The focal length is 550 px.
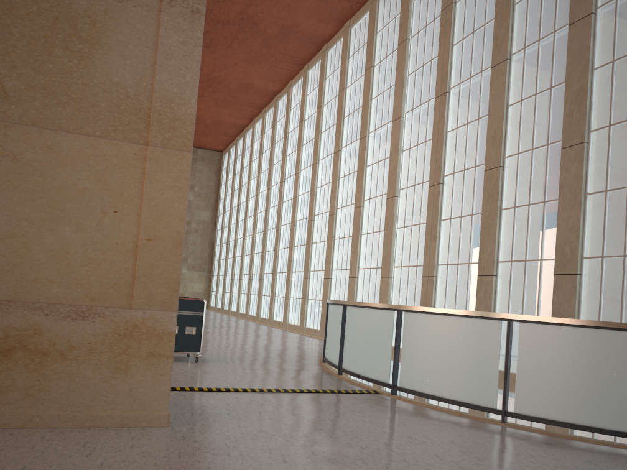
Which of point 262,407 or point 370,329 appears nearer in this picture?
point 262,407

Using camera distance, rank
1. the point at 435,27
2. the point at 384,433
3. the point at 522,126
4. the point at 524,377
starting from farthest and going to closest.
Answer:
the point at 435,27
the point at 522,126
the point at 524,377
the point at 384,433

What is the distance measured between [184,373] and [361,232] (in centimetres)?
1666

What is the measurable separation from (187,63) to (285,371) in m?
7.77

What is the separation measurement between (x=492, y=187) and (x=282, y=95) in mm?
27459

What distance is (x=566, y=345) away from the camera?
8.27m

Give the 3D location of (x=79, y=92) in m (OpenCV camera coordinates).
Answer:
(-2.85, -1.72, 6.82)

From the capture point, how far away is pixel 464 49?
20764mm

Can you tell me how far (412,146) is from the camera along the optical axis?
23.4 meters

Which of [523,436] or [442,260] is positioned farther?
[442,260]

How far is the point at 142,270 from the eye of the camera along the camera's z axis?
6.88 m

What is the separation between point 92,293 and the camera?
6.67 m

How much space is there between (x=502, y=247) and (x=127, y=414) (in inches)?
537

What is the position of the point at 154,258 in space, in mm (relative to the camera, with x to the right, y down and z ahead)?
(-2006, 297, 6944)

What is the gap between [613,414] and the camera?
782 cm

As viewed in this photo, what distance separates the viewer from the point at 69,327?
6518 millimetres

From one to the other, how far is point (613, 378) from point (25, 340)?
792 cm

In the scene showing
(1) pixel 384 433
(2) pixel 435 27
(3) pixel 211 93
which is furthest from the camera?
(3) pixel 211 93

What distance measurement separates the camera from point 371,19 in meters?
28.5

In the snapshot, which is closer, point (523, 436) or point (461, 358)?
point (523, 436)

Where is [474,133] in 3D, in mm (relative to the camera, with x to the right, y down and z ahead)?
(5617, -3537, 19511)

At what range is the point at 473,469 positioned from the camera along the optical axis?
6008mm

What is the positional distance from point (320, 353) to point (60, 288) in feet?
39.7
